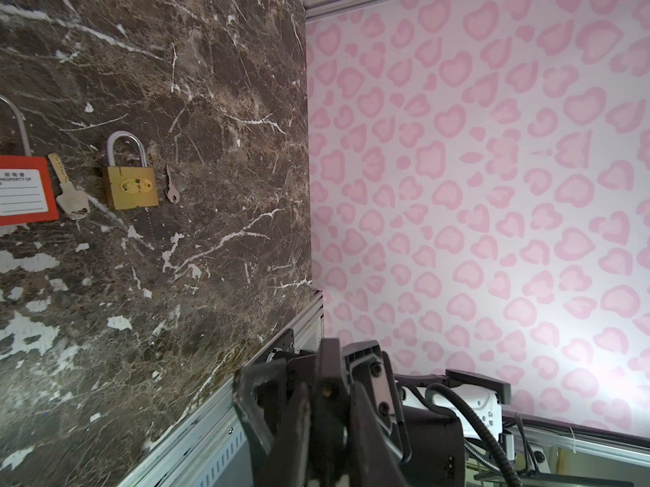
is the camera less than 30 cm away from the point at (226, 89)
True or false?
False

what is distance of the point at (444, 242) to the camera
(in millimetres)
Maybe 720 mm.

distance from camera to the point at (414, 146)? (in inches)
Roughly 28 in from the viewpoint.

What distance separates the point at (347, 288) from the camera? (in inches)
Looks like 33 in.

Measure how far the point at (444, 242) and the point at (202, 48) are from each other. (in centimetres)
Roughly 64 cm.

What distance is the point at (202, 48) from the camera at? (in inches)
15 in from the camera.

